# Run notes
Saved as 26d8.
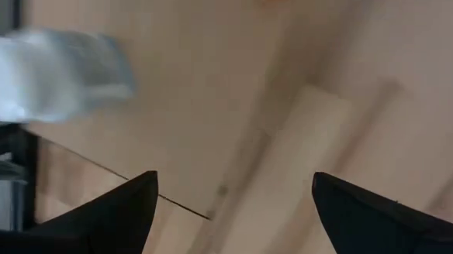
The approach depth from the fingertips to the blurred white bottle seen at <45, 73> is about 4.8 cm.
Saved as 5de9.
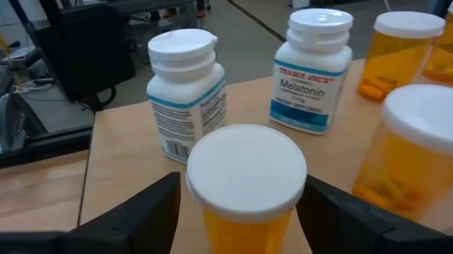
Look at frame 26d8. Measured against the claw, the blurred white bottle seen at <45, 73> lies left.
